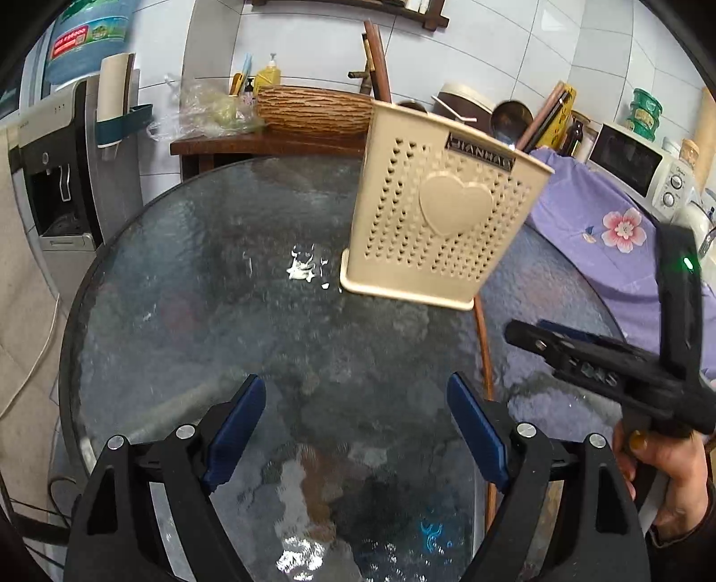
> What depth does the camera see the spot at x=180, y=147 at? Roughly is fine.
~54 cm
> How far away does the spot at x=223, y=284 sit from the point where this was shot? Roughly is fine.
~22 cm
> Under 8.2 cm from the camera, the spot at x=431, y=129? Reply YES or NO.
NO
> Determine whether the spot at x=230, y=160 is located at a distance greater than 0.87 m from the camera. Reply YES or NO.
NO
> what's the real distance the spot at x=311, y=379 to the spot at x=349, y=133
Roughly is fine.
~71 cm
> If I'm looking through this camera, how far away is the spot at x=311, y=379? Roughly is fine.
~18 cm
